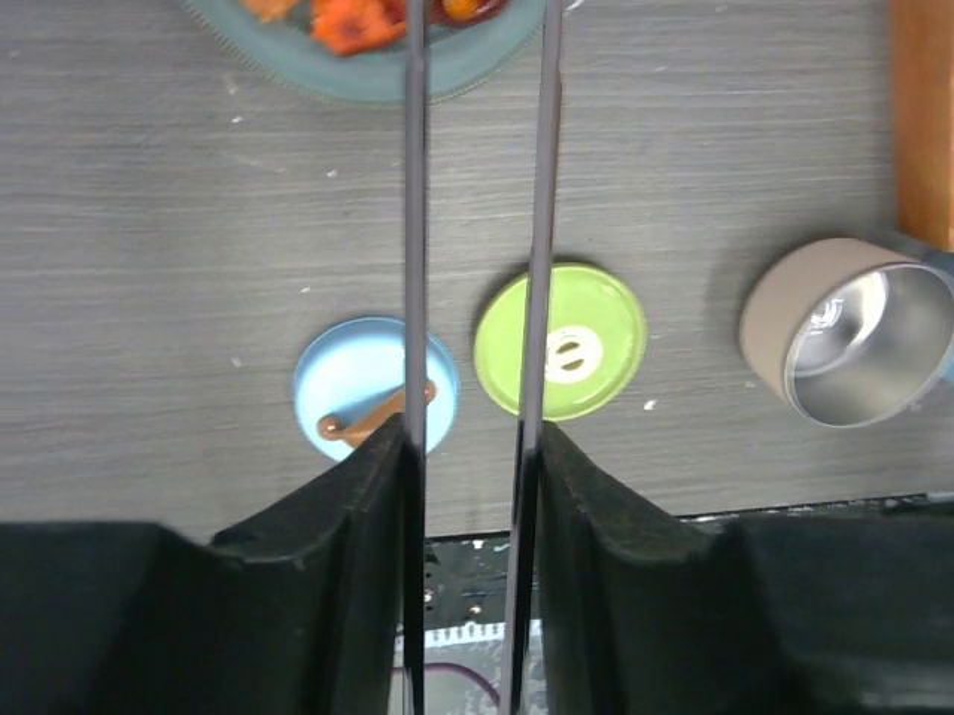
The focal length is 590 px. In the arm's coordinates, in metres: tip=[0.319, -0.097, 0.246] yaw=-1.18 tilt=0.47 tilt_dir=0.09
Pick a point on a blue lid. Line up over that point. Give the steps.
Blue lid: pixel (349, 371)
Spot straight below the gripper: (416, 228)
Offset right in the image ≈ -0.045 m
Offset up in the image ≈ -0.085 m
Image right, in the arm's axes = (cos(yaw), sin(yaw)) = (cos(-1.18), sin(-1.18)) = (0.381, -0.925)
Image up, in the arm's axes = (-sin(yaw), cos(yaw)) = (0.925, 0.381)
Move = offset right * image right + offset up * image up = -0.045 * (0.381, -0.925) + (-0.085) * (0.925, 0.381) = (-0.096, 0.009) m
Target = tip + move = (0.319, -0.097) + (-0.096, 0.009) = (0.223, -0.088) m
Length of the move = sqrt((-0.096)^2 + 0.009^2) = 0.096 m
Lined up before the move (within 0.02 m)? 0.096 >= 0.02, so no
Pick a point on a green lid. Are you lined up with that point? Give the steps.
Green lid: pixel (598, 321)
Spot straight below the gripper: (416, 228)
Offset right in the image ≈ 0.118 m
Offset up in the image ≈ -0.060 m
Image right, in the arm's axes = (cos(yaw), sin(yaw)) = (cos(-1.18), sin(-1.18)) = (0.381, -0.925)
Image up, in the arm's axes = (-sin(yaw), cos(yaw)) = (0.925, 0.381)
Move = offset right * image right + offset up * image up = 0.118 * (0.381, -0.925) + (-0.060) * (0.925, 0.381) = (-0.011, -0.132) m
Target = tip + move = (0.319, -0.097) + (-0.011, -0.132) = (0.308, -0.229) m
Length of the move = sqrt((-0.011)^2 + (-0.132)^2) = 0.132 m
Lined up (within 0.02 m)? 0.132 >= 0.02, so no
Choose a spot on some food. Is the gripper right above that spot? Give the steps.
Food: pixel (349, 29)
Spot straight below the gripper: (416, 228)
Offset right in the image ≈ -0.031 m
Offset up in the image ≈ 0.104 m
Image right, in the arm's axes = (cos(yaw), sin(yaw)) = (cos(-1.18), sin(-1.18)) = (0.381, -0.925)
Image up, in the arm's axes = (-sin(yaw), cos(yaw)) = (0.925, 0.381)
Move = offset right * image right + offset up * image up = -0.031 * (0.381, -0.925) + 0.104 * (0.925, 0.381) = (0.084, 0.068) m
Target = tip + move = (0.319, -0.097) + (0.084, 0.068) = (0.403, -0.029) m
Length of the move = sqrt(0.084^2 + 0.068^2) = 0.108 m
Lined up (within 0.02 m)? 0.108 >= 0.02, so no
